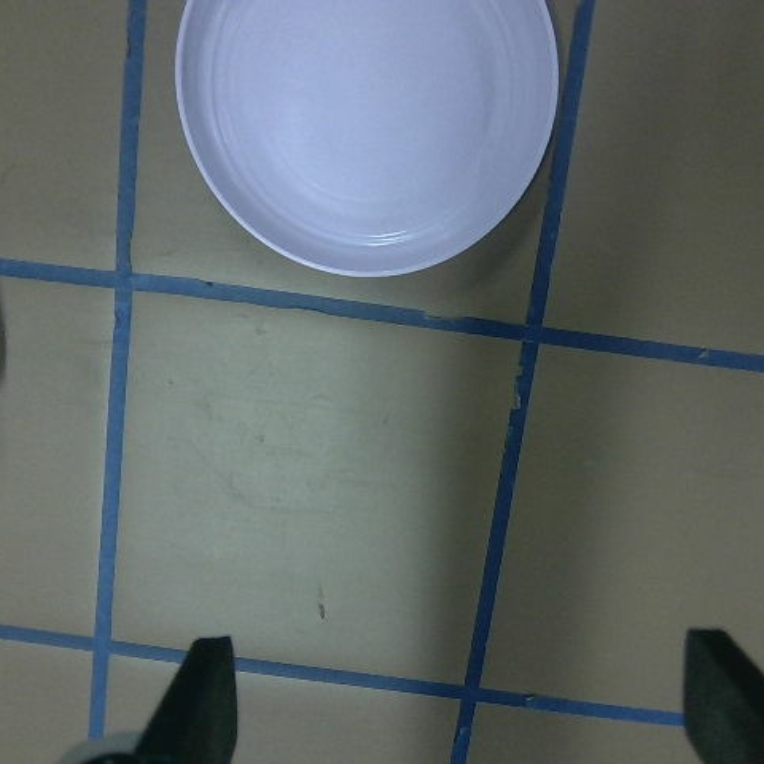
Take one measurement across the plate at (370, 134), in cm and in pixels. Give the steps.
Actual span ≈ 19.3 cm
Opposite edges: (187, 137), (548, 137)
Span in the image = 548 − 187 = 361 px
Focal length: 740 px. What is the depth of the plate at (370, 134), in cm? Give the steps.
Depth = focal length × actual span / span in the image = 740 × 19.3 / 361 = 39.6 cm
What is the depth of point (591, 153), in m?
0.417
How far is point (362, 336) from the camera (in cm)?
43.9
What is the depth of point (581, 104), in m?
0.412
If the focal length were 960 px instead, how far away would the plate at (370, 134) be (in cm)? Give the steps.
Depth = focal length × actual span / span in the image = 960 × 19.3 / 361 = 51.3 cm
